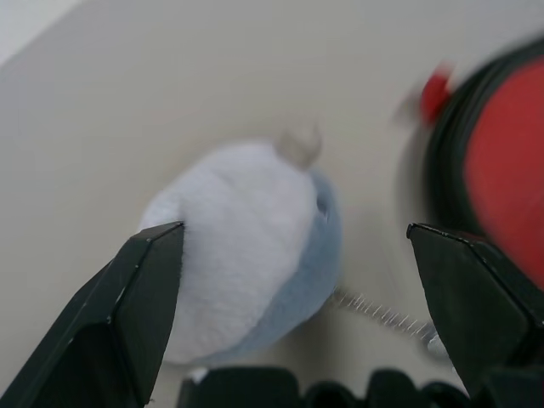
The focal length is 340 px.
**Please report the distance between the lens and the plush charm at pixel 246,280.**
roughly 3.8 in

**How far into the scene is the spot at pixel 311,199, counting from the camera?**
roughly 4.0 in

